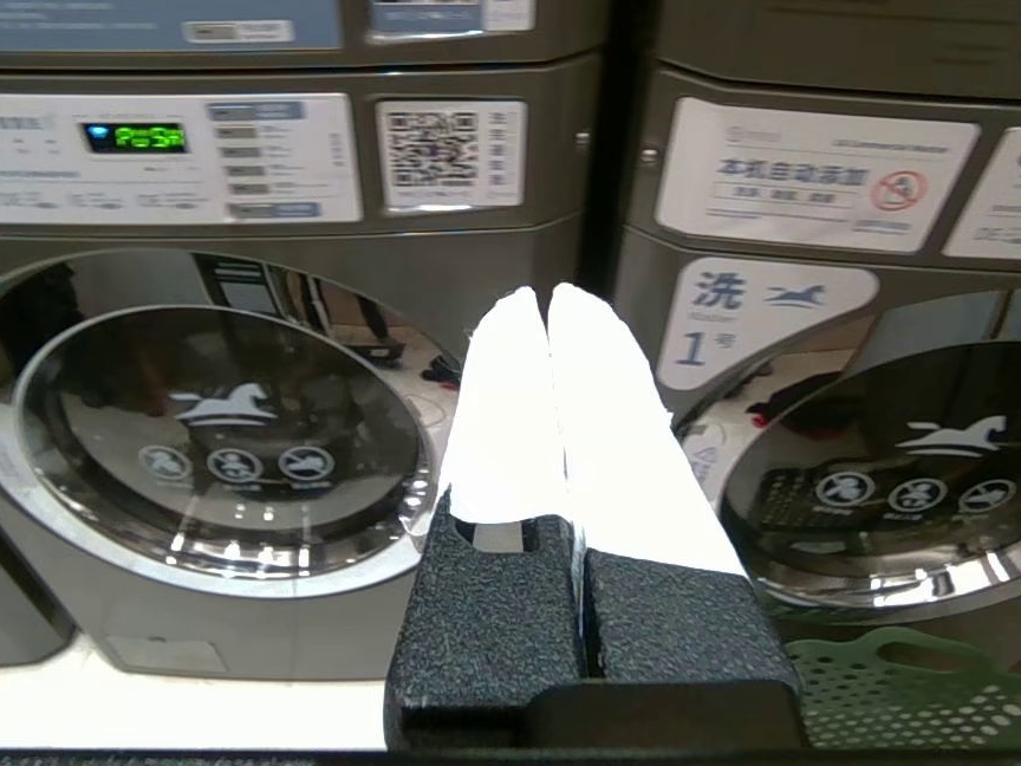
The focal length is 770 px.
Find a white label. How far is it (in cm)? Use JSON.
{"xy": [812, 179], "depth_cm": 53.8}
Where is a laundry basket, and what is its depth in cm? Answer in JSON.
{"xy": [885, 702], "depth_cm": 97.7}
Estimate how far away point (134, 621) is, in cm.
105.3
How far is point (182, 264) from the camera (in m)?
0.622
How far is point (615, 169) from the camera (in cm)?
63.9
